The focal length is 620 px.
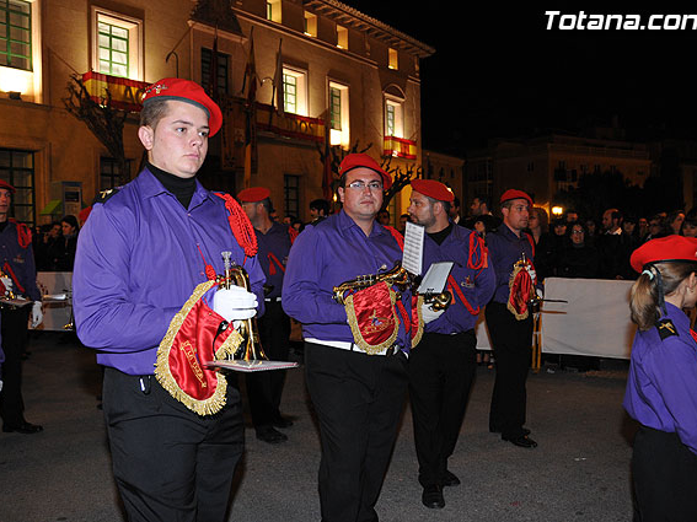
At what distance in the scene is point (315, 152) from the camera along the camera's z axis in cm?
2894

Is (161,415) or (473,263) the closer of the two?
(161,415)

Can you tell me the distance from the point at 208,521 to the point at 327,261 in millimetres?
1842

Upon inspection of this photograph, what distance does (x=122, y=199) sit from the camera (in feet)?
7.82

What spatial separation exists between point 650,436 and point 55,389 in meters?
7.84

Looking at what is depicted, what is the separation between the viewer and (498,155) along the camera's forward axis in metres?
69.8

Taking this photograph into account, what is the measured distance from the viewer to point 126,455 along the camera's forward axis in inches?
92.9

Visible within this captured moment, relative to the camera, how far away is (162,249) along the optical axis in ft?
7.86

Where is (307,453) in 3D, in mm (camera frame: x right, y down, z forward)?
(-394, 1871, 6019)

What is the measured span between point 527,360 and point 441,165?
5467 centimetres

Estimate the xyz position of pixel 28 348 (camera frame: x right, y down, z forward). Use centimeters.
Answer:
(-616, 168, 1181)

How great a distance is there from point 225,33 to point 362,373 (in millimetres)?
23034

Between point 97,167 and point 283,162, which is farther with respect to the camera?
point 283,162

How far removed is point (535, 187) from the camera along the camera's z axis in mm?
67482

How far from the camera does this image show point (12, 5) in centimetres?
1785

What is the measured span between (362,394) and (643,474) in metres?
1.55

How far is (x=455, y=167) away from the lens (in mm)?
62930

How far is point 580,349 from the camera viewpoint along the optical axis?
985 centimetres

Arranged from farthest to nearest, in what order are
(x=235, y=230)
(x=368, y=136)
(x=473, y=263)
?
1. (x=368, y=136)
2. (x=473, y=263)
3. (x=235, y=230)

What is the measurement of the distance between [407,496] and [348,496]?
1477 mm

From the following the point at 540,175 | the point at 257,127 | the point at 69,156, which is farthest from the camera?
the point at 540,175

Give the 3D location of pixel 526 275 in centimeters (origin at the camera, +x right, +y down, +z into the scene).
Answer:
(179, 15, 630)

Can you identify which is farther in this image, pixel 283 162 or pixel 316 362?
pixel 283 162
